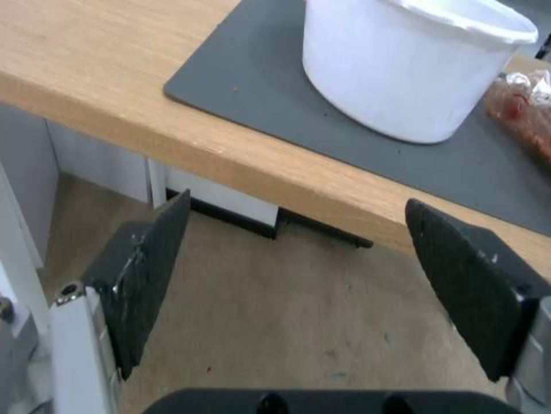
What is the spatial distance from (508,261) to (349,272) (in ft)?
3.616

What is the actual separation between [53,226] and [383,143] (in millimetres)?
1170

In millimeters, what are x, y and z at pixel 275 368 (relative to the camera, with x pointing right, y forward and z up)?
(6, 862, -371)

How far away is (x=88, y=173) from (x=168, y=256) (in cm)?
127.3

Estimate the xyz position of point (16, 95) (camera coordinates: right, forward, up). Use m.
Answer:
(-0.205, 0.222, 0.067)

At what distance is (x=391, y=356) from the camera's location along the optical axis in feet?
3.136

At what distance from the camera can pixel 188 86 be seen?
249 millimetres

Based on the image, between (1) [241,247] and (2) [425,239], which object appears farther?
(1) [241,247]

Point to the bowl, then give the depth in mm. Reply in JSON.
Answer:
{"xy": [414, 64], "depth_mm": 219}

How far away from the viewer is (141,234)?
0.093 m

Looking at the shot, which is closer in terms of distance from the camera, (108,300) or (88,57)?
(108,300)

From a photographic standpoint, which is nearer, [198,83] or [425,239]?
[425,239]

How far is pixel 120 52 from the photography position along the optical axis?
0.865 ft

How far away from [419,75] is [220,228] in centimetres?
99.0

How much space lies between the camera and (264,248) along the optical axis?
1127 millimetres

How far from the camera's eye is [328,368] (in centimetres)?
89.2

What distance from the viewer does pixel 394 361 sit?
3.106 ft

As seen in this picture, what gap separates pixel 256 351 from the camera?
88.2cm
